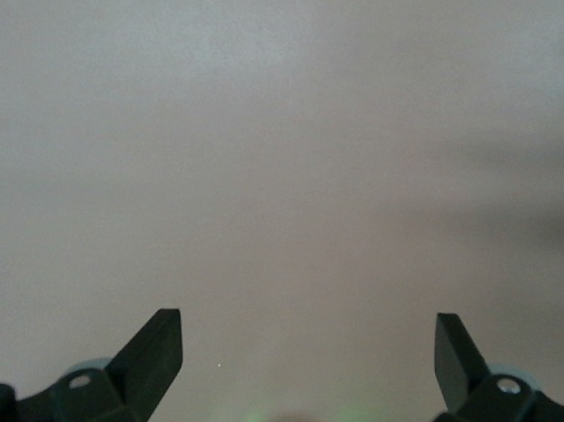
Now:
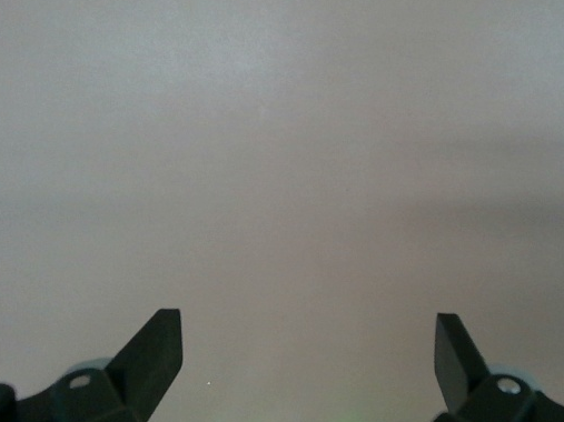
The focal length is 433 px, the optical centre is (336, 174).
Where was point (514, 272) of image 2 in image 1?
[525, 273]
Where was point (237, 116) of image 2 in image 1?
[265, 105]
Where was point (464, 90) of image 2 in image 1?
[489, 93]
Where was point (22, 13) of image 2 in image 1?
out of view
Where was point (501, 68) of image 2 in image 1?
[526, 74]
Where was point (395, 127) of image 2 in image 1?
[419, 125]
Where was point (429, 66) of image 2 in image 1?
[457, 67]
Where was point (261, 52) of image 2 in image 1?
[293, 44]
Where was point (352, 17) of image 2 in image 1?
[384, 15]
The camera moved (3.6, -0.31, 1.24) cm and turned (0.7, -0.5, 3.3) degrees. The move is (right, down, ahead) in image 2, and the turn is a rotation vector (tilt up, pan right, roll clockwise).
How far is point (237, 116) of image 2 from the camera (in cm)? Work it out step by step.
Match in image 1: (265, 105)
Lens distortion: small
Corrected for the turn = (265, 105) rotated by (-0.7, 0.5, -3.3) degrees = (265, 115)
Parallax in x = 265 - 237 = 28 px
Pixels from centre = 265 - 336 = -71 px
Depth = (focal length × move right - pixels from centre × move ahead) / parallax = (433 × 3.6 - (-71) × 1.24) / 28 = (1558.8 - (-88.04)) / 28 = 1646.84 / 28 = 58.8 cm
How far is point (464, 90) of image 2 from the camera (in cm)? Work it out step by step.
Match in image 1: (489, 93)
Lens distortion: small
Corrected for the turn = (489, 93) rotated by (-0.7, 0.5, -3.3) degrees = (488, 89)
Parallax in x = 488 - 464 = 24 px
Pixels from centre = 488 - 336 = 152 px
Depth = (focal length × move right - pixels from centre × move ahead) / parallax = (433 × 3.6 - 152 × 1.24) / 24 = (1558.8 - 188.48) / 24 = 1370.32 / 24 = 57.1 cm
